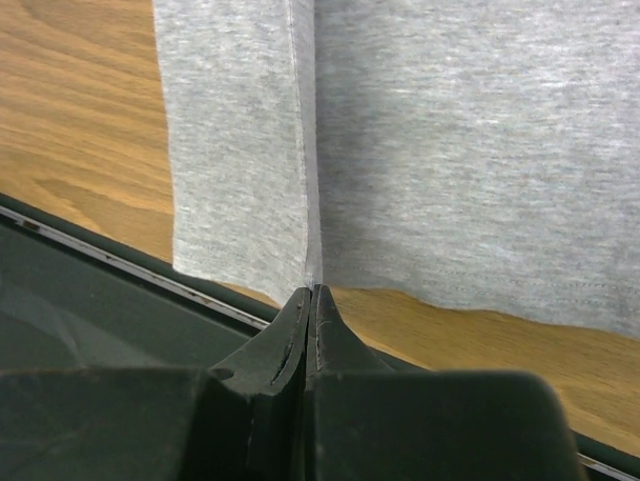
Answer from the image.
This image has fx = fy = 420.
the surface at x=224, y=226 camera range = 8.2 inches
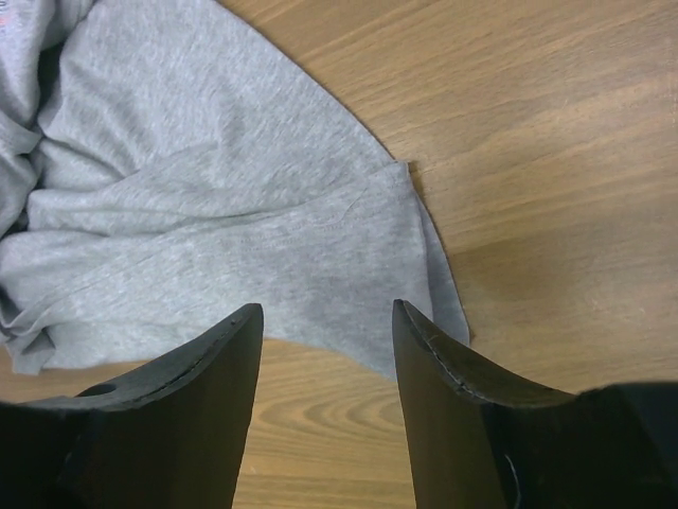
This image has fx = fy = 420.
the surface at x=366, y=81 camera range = 7.9 inches
